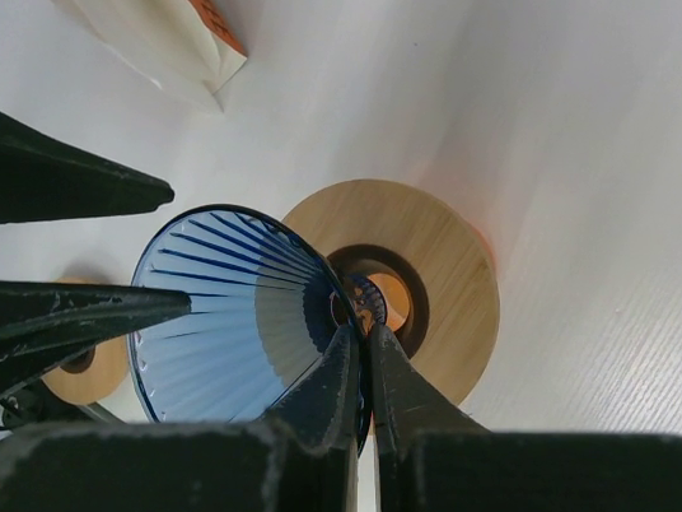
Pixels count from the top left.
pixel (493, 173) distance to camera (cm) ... 34
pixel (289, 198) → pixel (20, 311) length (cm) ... 29
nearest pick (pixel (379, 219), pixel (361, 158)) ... pixel (379, 219)
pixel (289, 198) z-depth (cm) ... 41
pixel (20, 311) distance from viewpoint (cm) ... 13
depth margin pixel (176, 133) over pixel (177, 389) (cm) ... 26
